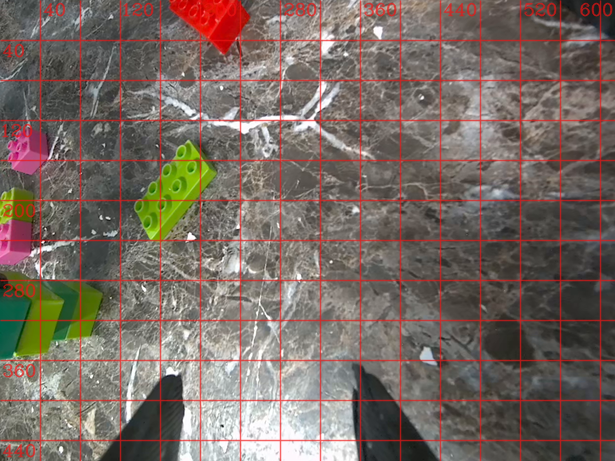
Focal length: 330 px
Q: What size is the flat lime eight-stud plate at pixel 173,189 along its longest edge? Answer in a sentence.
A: The real-world length of the flat lime eight-stud plate at pixel 173,189 comes to approximately 64 mm.
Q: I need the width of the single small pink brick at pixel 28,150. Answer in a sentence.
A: The real-world width of the single small pink brick at pixel 28,150 is close to 40 mm.
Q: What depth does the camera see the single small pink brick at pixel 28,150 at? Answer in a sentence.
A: The range from the camera to the single small pink brick at pixel 28,150 is 335 mm.
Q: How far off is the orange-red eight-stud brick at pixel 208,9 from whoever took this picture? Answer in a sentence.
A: In this image, the depth of the orange-red eight-stud brick at pixel 208,9 is roughly 241 mm.
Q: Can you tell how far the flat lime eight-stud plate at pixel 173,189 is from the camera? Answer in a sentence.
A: Looking through the camera, the flat lime eight-stud plate at pixel 173,189 is about 228 mm away.
